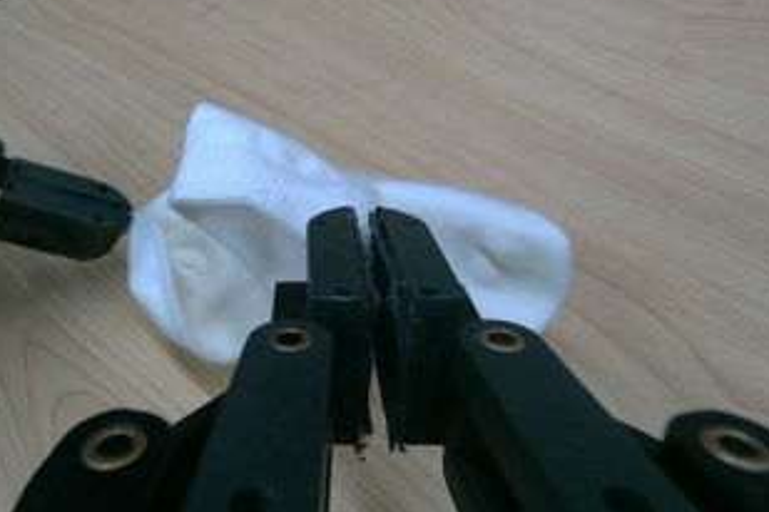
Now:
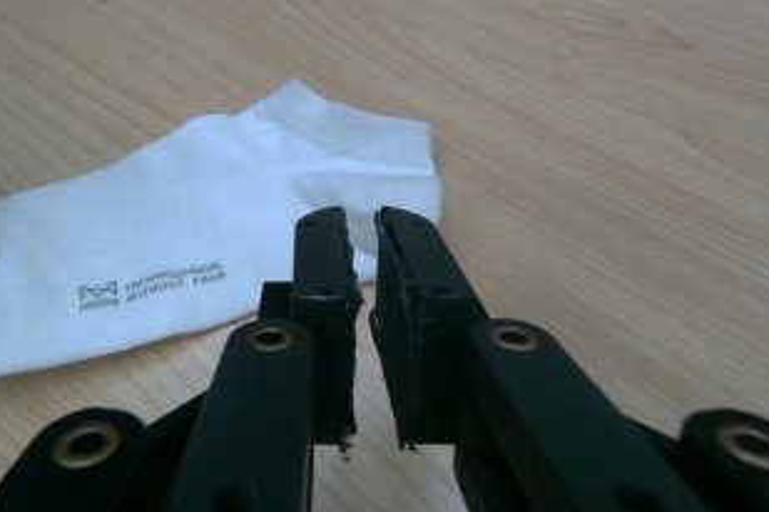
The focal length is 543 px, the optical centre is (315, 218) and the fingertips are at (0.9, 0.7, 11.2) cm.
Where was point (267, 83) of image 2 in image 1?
[374, 79]
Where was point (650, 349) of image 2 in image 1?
out of view
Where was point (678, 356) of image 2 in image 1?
out of view
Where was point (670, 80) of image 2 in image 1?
out of view
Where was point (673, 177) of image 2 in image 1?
out of view
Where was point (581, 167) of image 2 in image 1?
[701, 150]
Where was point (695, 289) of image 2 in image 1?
out of view
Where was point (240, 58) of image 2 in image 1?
[345, 57]
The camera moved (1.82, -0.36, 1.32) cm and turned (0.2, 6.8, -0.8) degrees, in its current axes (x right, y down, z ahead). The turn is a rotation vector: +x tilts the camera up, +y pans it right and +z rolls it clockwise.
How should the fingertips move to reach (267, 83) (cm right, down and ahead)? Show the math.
Same point in image 1: (374, 79)
Lens distortion: small
Without the rotation = (374, 79) rotated by (-0.2, -6.8, 0.8) degrees = (311, 82)
Disparity in x = 311 - 267 = 44 px
Pixels from centre = 311 - 315 = -4 px
Depth = (focal length * move right - pixels from centre * move ahead) / disparity = (543 * 1.82 - (-4) * 1.32) / 44 = (988.26 - (-5.28)) / 44 = 993.54 / 44 = 22.6 cm
Right of the camera = (x - centre x) * depth / focal length = (267 - 315) * 22.6 / 543 = -2.0 cm
Down from the camera = (y - centre y) * depth / focal length = (83 - 218) * 22.6 / 543 = -5.6 cm
Offset = (right, down, depth) - fingertips = (-2.0, -5.6, 22.6) - (0.9, 0.7, 11.2) = (-2.9, -6.3, 11.4) cm
Between the fingers? no
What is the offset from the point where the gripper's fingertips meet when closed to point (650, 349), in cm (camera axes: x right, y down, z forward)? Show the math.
Same point in image 1: out of view, so can't triangulate
Depth by eye: about 13.9 cm
Right of the camera = (x - centre x) * depth / focal length = (650 - 315) * 13.9 / 543 = 8.6 cm
Down from the camera = (y - centre y) * depth / focal length = (349 - 218) * 13.9 / 543 = 3.4 cm
Offset = (right, down, depth) - fingertips = (8.6, 3.4, 13.9) - (0.9, 0.7, 11.2) = (7.7, 2.7, 2.7) cm
Between the fingers? no
